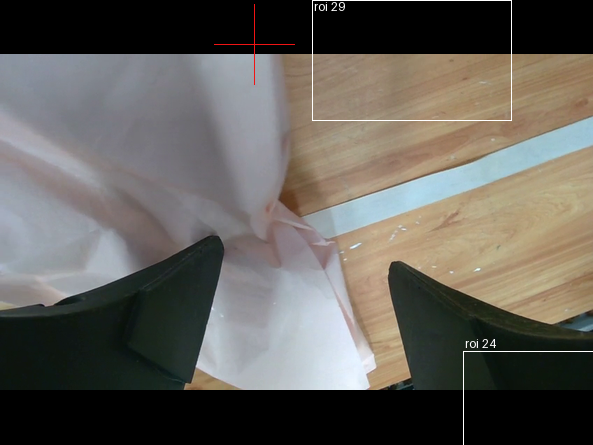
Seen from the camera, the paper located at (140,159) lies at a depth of 15.4 centimeters.
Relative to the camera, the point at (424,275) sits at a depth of 11.7 centimeters.
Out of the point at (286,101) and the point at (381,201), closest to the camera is the point at (286,101).
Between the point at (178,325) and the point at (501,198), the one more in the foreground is the point at (178,325).
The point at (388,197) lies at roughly 20.5 centimeters from the camera.
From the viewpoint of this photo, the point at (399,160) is 19.2 centimeters away.
